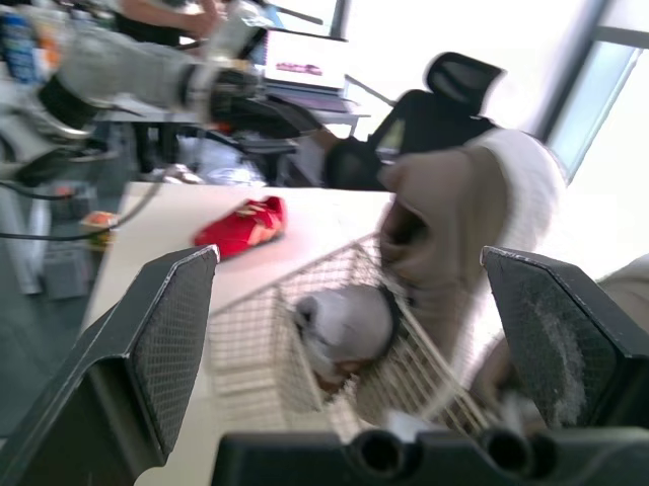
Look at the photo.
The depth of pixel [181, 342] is 0.077 meters.
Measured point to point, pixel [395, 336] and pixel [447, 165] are 0.126 meters apart.
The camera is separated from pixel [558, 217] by 0.244 meters.
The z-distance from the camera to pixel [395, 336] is 0.286 meters.
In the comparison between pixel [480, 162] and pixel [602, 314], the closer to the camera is pixel [602, 314].
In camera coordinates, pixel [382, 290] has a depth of 0.301 meters.
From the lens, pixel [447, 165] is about 0.248 meters away.
